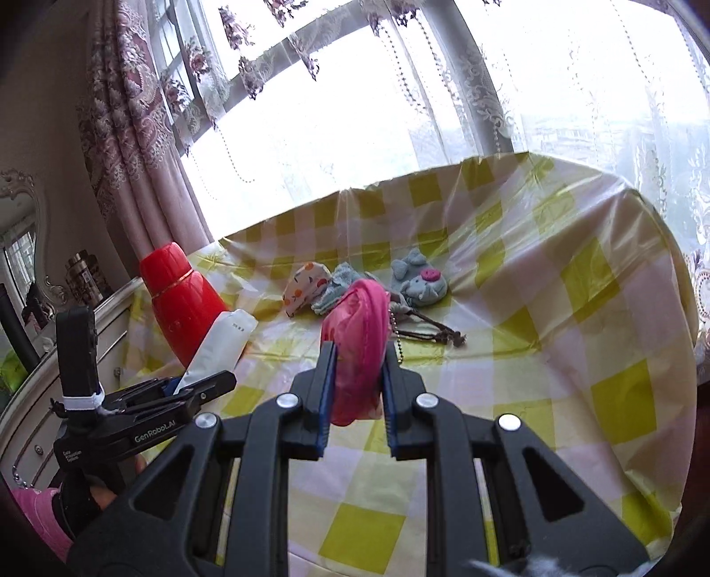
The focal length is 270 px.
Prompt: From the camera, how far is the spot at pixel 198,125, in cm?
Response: 64.2 centimetres

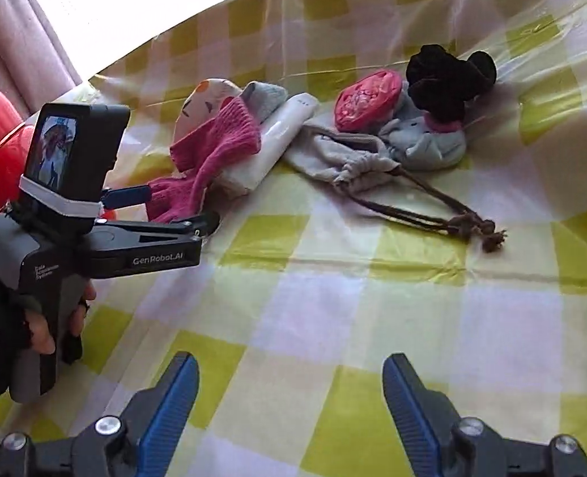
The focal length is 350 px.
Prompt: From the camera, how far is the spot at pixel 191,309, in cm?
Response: 23.2 centimetres

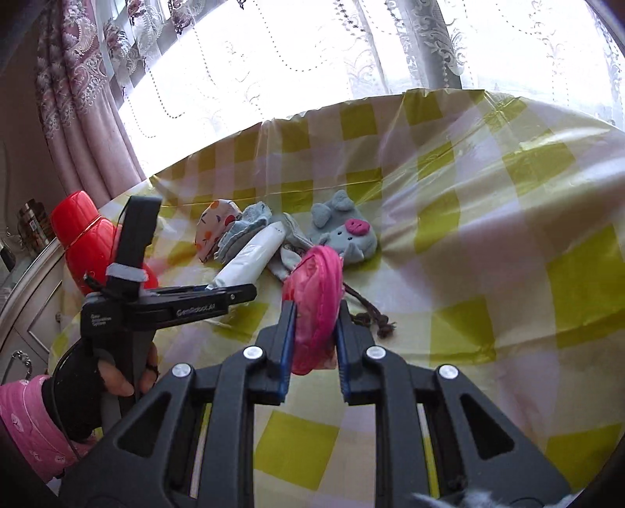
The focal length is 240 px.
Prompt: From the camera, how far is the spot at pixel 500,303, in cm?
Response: 12.9 centimetres

